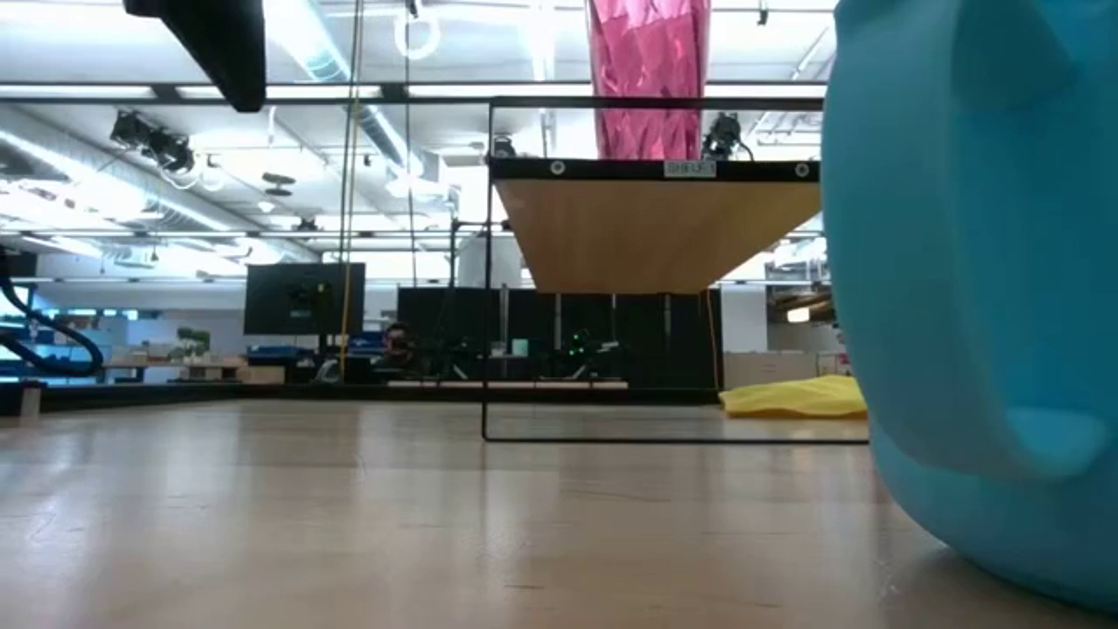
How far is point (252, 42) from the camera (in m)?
0.255
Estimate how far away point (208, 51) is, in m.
0.264
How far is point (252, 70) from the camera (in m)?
0.258
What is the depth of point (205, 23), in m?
0.243
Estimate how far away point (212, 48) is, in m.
0.250
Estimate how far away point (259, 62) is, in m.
0.258
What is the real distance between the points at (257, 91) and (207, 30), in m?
0.029
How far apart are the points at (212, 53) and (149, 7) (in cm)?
11.2
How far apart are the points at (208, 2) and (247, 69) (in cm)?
2.8
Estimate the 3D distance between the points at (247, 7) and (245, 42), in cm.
1.4
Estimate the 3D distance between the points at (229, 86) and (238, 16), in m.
0.033
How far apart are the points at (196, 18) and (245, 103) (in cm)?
4.0
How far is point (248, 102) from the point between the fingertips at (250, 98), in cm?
0.5
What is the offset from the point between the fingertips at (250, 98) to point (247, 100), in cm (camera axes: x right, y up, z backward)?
-0.4, 0.1, -0.4
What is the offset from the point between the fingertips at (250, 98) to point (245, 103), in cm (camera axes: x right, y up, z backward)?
-0.4, -0.1, -0.4
